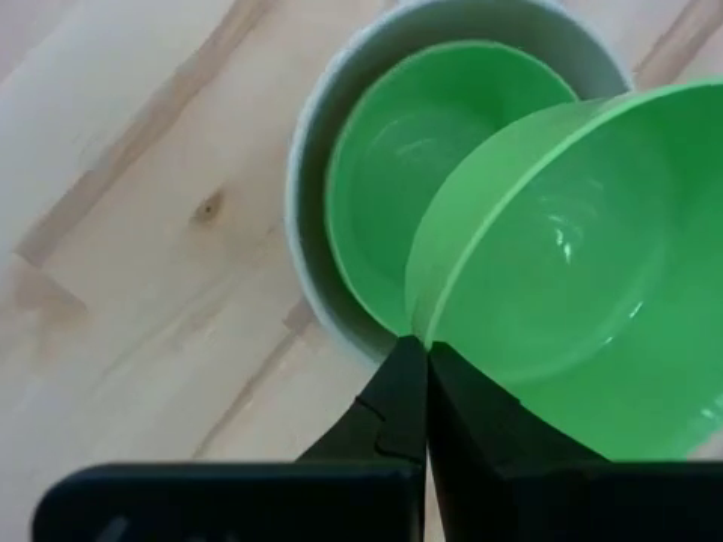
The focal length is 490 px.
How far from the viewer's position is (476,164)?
121 millimetres

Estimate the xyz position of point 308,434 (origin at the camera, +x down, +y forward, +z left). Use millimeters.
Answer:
(85, 254, 28)

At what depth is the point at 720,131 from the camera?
0.407 ft

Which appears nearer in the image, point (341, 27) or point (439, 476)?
point (439, 476)

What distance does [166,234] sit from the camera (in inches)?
8.82

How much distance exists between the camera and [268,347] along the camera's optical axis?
0.795 feet

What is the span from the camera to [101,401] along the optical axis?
0.23 metres

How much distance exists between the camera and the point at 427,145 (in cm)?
22.6

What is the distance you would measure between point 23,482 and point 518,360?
0.749ft

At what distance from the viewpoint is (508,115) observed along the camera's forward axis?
219 millimetres

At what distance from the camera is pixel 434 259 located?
0.11 meters

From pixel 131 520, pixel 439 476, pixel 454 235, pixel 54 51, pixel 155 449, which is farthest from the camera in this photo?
pixel 155 449

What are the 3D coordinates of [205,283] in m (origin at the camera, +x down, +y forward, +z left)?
(0.006, 0.231, 0.073)

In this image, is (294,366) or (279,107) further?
(294,366)

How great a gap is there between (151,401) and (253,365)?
0.164 feet

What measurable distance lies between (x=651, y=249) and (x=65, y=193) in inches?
9.05

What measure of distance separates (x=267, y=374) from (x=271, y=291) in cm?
4.2
